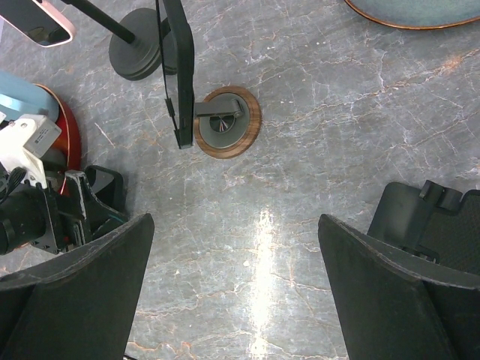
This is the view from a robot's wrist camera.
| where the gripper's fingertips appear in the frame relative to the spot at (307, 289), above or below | above |
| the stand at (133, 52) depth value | 43.6 cm |
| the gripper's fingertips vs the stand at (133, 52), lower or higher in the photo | lower |
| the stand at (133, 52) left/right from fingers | left by 15.3 cm |
